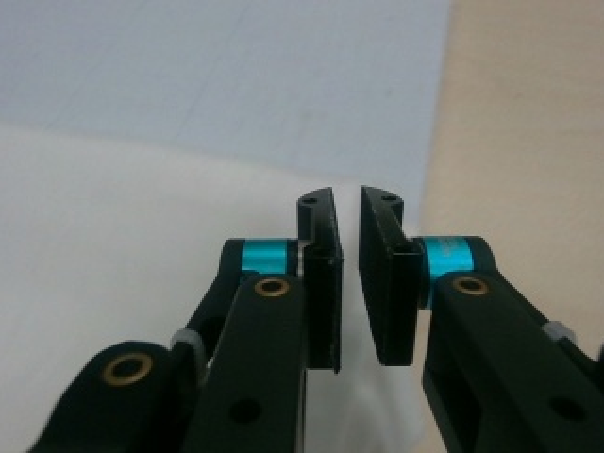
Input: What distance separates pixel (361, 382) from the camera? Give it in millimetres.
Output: The camera sees pixel (361, 382) at a depth of 143 mm.
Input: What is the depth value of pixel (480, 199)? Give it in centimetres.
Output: Pixel (480, 199) lies at roughly 20.1 cm from the camera.
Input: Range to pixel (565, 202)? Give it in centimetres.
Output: The camera sees pixel (565, 202) at a depth of 19.8 cm.
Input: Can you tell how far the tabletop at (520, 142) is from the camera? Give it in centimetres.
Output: The estimated depth of the tabletop at (520, 142) from the camera is 21.8 cm.
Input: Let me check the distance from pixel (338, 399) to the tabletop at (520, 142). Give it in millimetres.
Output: Between pixel (338, 399) and the tabletop at (520, 142), the distance is 167 mm.
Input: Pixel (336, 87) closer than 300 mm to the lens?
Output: yes
